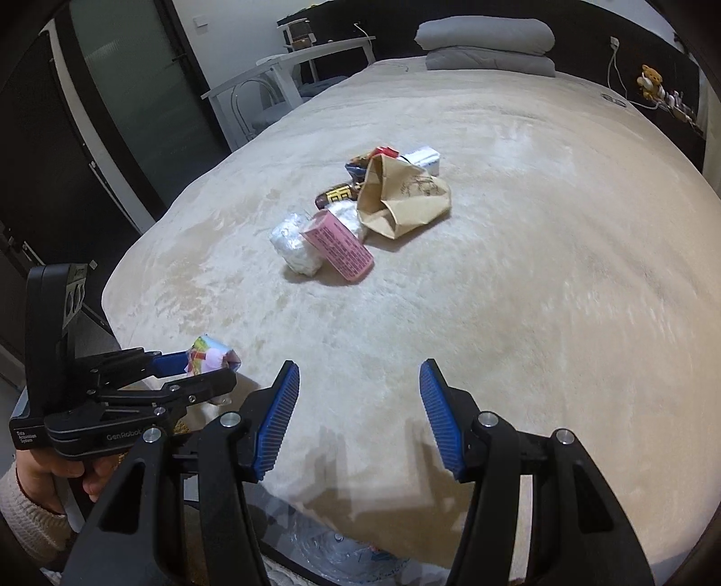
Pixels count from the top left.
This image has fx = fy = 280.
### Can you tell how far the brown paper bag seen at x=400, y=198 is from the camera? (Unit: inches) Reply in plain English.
In camera coordinates, the brown paper bag seen at x=400, y=198 has a depth of 9.7 inches.

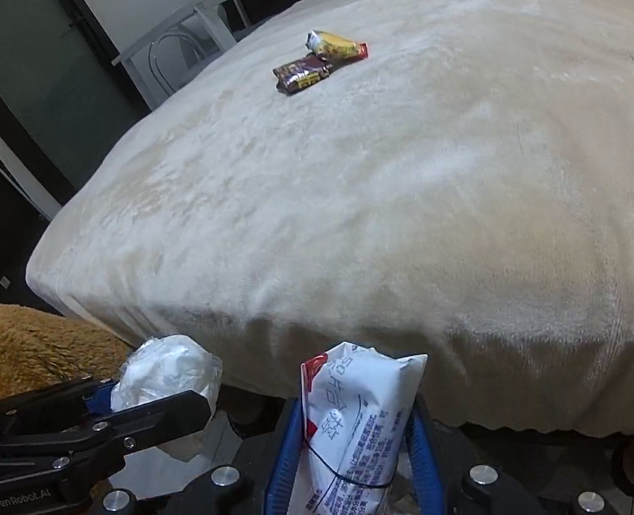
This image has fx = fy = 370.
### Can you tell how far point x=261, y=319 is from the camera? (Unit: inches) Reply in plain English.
In camera coordinates, point x=261, y=319 has a depth of 8.9 inches.

